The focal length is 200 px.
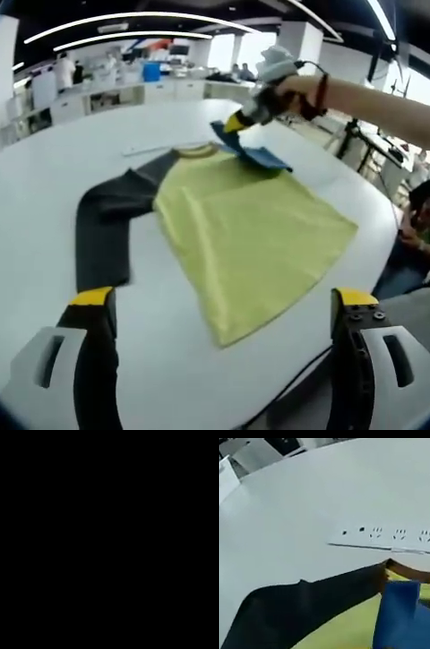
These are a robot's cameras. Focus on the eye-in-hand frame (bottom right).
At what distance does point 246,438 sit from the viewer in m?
2.619

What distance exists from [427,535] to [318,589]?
0.187 metres

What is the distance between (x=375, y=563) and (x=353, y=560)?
0.039 m

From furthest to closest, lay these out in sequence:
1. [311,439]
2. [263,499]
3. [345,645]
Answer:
[311,439], [263,499], [345,645]

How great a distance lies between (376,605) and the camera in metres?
0.241

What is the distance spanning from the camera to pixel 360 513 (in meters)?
0.394

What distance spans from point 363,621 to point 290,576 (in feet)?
0.562

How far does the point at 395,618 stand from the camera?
11.3cm

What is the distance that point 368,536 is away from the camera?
337mm

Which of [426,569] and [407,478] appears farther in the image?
[407,478]

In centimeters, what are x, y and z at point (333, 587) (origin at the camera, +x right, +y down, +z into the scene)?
(1.2, 6.5, 29.5)

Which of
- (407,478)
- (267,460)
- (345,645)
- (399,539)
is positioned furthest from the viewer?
(267,460)

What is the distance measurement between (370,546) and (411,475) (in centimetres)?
22.6

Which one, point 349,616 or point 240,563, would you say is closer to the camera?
point 349,616

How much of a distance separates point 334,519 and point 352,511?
0.137ft

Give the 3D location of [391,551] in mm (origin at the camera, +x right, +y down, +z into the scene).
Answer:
(101, 12, 293)

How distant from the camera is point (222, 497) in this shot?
1135 millimetres

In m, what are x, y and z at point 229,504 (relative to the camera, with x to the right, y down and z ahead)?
(-0.524, -0.206, 0.999)

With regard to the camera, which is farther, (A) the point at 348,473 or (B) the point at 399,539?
(A) the point at 348,473

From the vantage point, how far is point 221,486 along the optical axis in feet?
3.676

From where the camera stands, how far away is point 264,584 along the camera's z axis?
0.384 meters

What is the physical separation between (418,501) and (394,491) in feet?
0.234

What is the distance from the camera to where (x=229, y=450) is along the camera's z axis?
525.3cm
